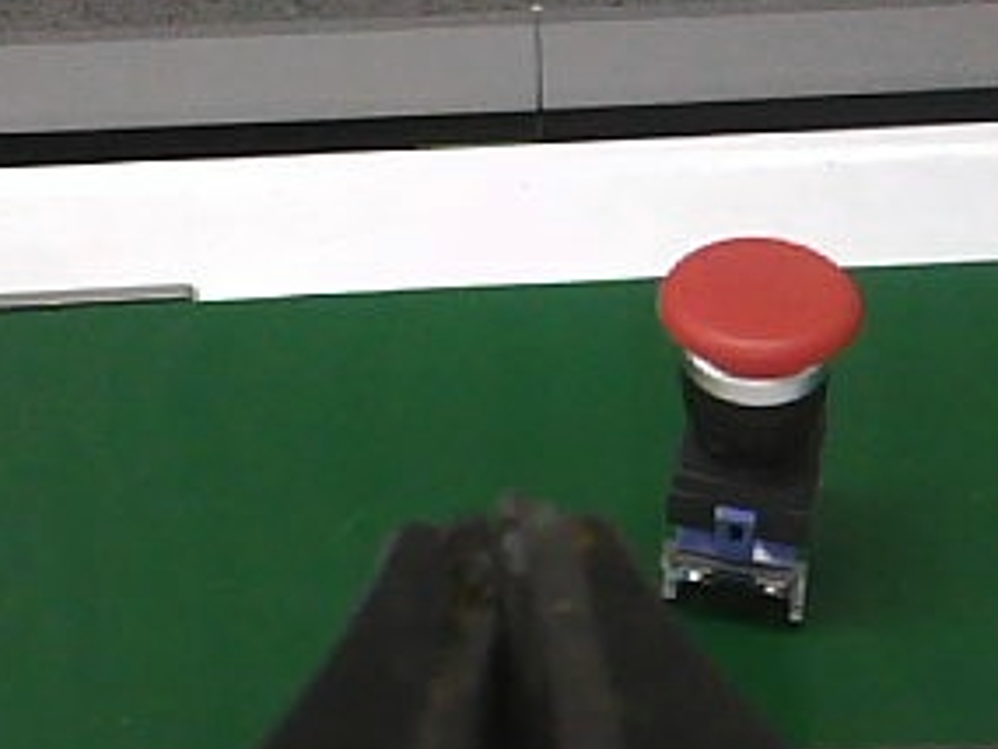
1. the red button at (754, 302) broader than 7 centimetres
Format: JSON
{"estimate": false}
2. Could you estimate how far the red button at (754, 302) is from the camera? Answer in centimetres. Format: JSON
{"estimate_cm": 33.3}
